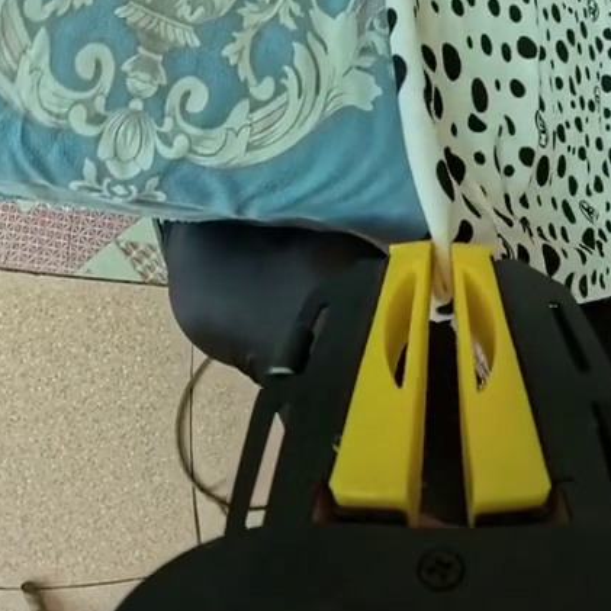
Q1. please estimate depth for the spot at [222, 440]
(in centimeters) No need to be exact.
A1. 109

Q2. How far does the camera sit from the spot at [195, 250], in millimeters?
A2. 456

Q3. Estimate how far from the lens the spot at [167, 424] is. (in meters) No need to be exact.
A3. 1.01

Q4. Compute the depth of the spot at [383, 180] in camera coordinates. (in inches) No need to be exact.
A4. 13

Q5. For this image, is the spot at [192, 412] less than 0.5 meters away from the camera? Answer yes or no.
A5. no

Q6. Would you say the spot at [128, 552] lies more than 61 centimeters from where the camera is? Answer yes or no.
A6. yes

